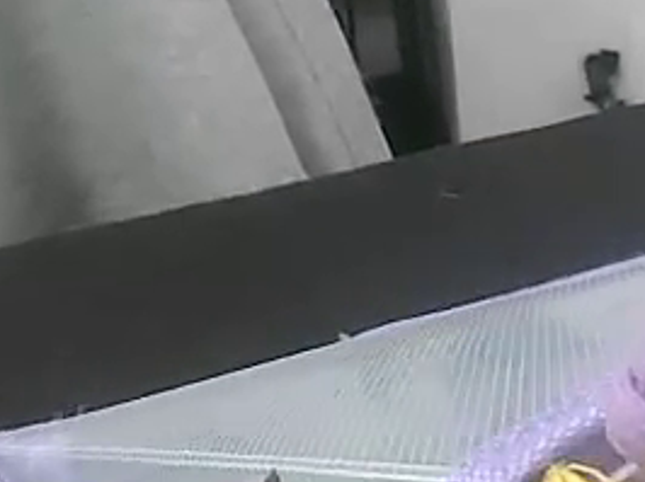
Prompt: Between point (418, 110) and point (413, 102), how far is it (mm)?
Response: about 12 millimeters

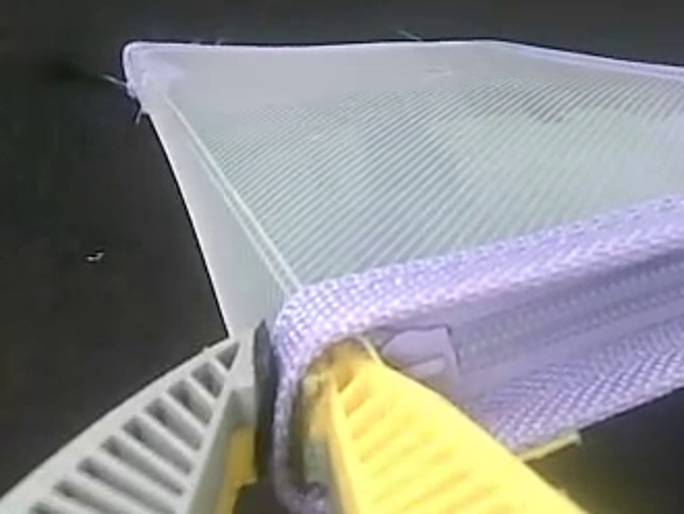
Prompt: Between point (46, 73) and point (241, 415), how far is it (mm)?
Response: about 219 millimeters

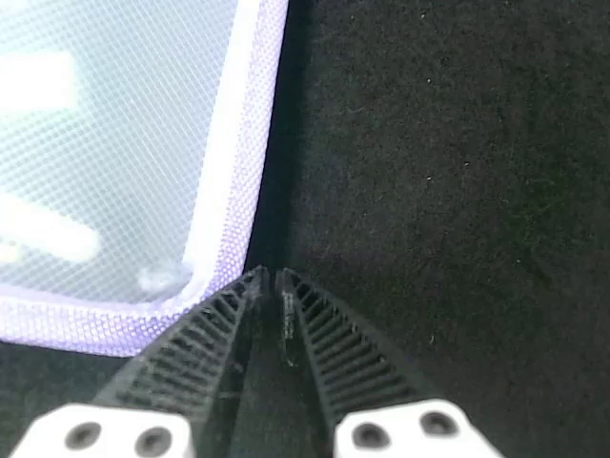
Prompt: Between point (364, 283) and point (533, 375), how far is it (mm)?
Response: about 67 millimeters

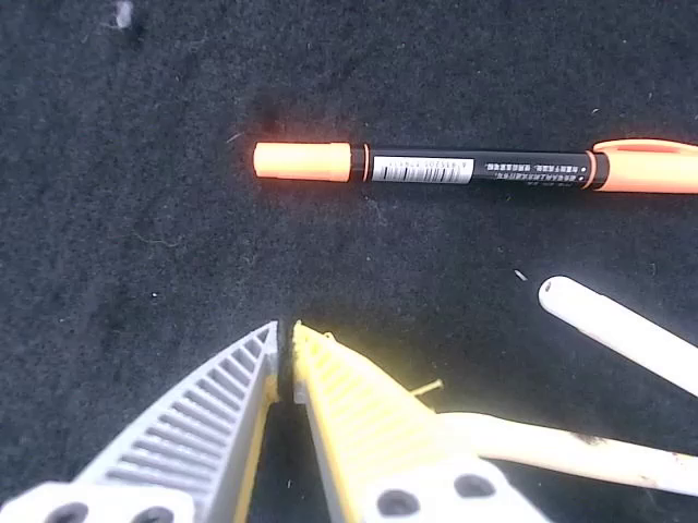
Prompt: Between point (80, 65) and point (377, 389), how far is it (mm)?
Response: about 134 millimeters

